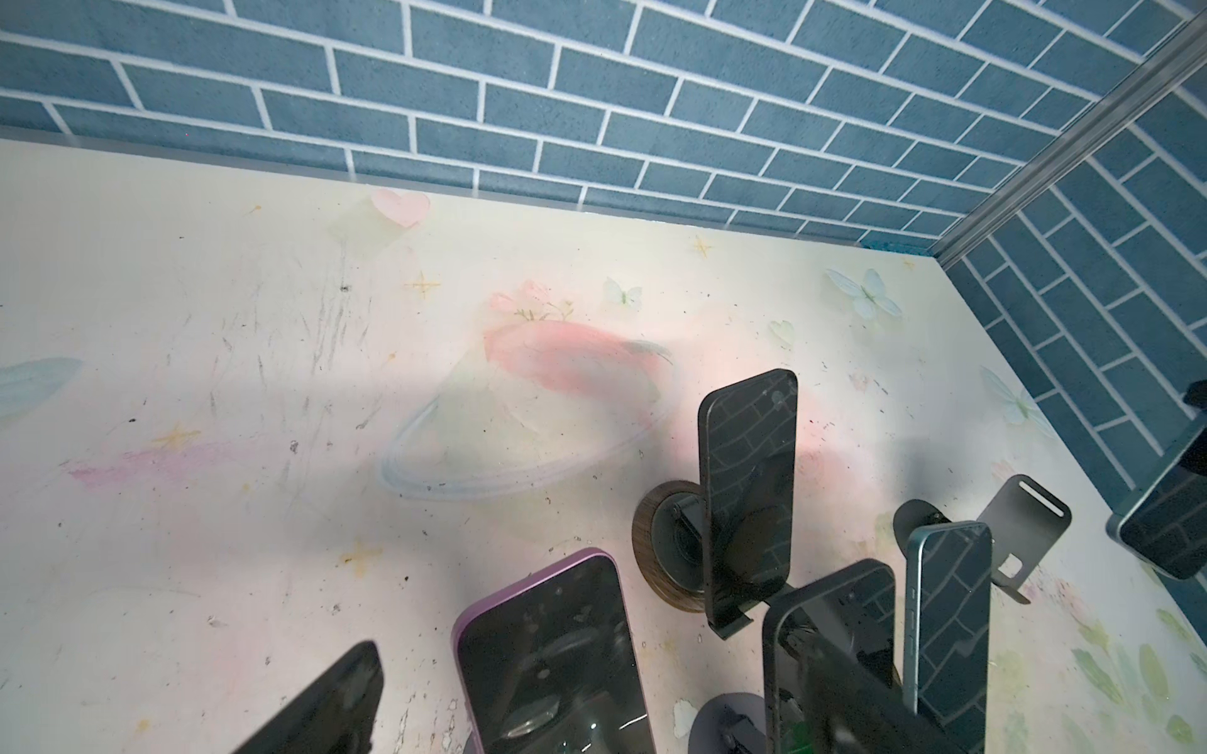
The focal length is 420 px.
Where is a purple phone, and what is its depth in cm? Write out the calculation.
Position in the image: (555, 658)
Edge pixels: (457, 668), (634, 649)
Apparent size = sqrt((634 - 457)**2 + (668 - 649)**2) = 178 px
Physical size ~ 7.5 cm
Distance from the camera = focal length * physical size / apparent size = 420 * 7.5 / 178 = 17.7 cm
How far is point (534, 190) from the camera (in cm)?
49.7
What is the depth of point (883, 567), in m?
0.19
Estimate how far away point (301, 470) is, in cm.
28.3
